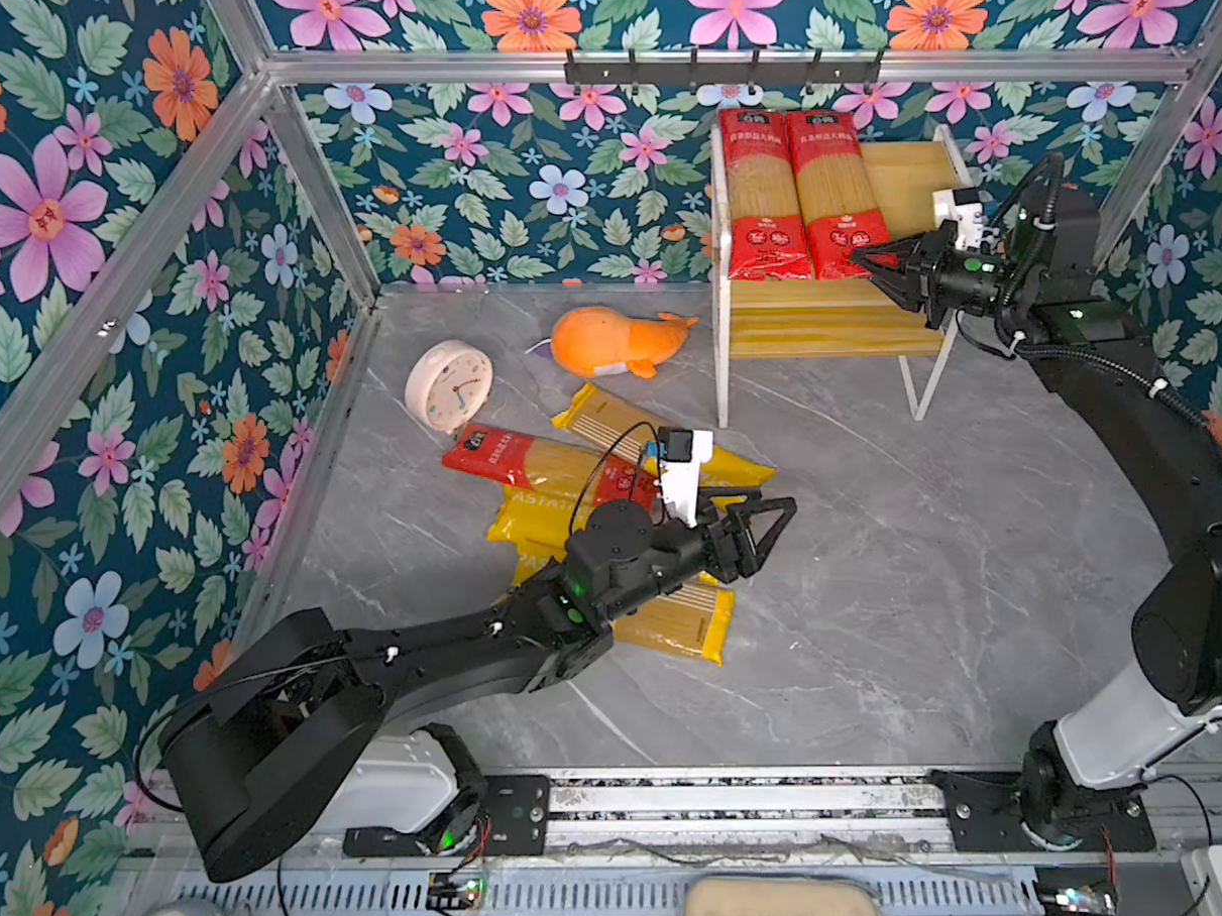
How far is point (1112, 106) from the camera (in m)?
1.01
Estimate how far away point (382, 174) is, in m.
1.10
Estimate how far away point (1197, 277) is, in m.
0.98
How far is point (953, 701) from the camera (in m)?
0.83
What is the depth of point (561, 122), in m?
1.03
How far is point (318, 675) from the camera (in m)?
0.48
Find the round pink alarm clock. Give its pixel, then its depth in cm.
(449, 382), 100.8 cm
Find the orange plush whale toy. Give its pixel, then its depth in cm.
(595, 340), 107.0 cm
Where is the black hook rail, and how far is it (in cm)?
(634, 74), 93.5 cm
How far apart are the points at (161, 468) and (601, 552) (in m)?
0.55
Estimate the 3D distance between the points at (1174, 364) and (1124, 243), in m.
0.21
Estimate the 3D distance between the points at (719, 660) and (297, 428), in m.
0.69
